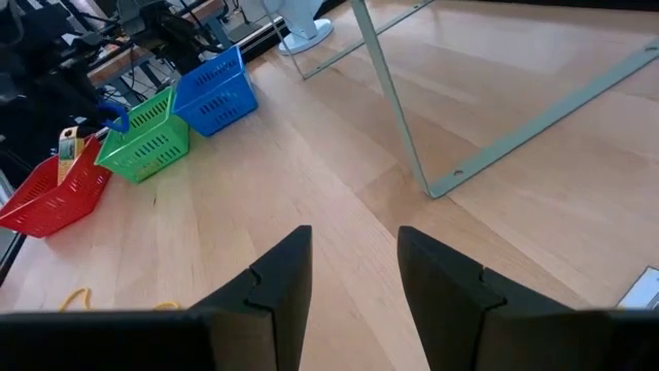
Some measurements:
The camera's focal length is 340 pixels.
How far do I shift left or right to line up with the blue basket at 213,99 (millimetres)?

165 millimetres left

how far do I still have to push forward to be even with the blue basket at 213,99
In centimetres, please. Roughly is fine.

around 36 centimetres

